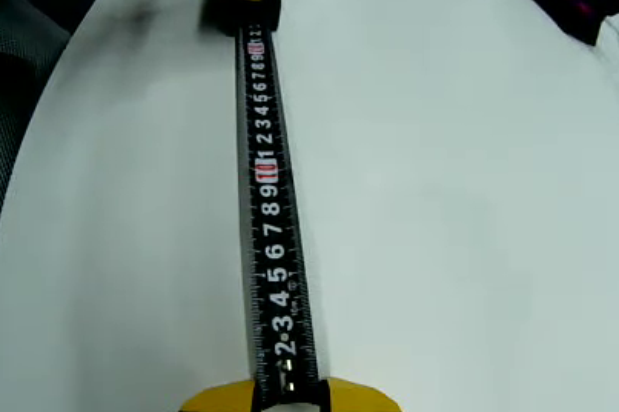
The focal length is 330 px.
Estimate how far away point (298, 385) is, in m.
0.105
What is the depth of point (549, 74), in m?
0.204
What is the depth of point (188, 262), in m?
0.149
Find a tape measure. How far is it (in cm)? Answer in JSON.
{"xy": [278, 311], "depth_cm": 11.7}
